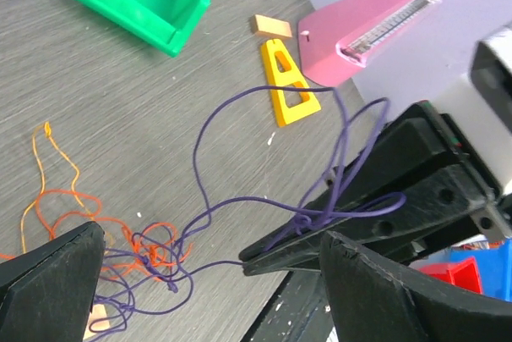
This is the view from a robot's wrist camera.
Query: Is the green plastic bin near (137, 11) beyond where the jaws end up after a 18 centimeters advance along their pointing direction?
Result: yes
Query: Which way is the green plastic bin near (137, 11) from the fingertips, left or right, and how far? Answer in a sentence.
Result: The left/right displacement of the green plastic bin near (137, 11) relative to the tool tip is 3.1 inches to the left.
